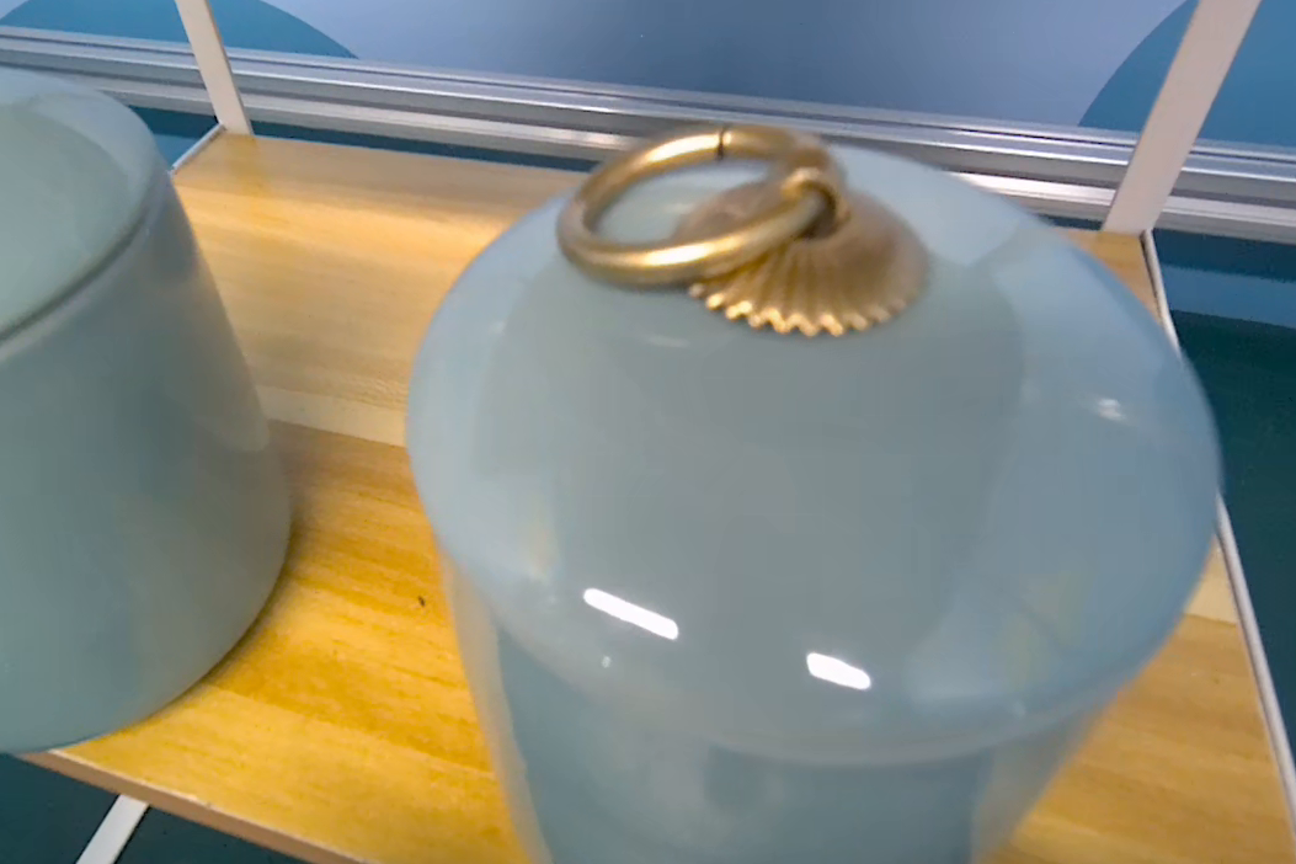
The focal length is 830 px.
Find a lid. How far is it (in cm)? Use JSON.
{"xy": [682, 465], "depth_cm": 7.5}
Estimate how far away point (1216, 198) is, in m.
0.392
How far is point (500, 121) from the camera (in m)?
0.477
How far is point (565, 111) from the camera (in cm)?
46.0
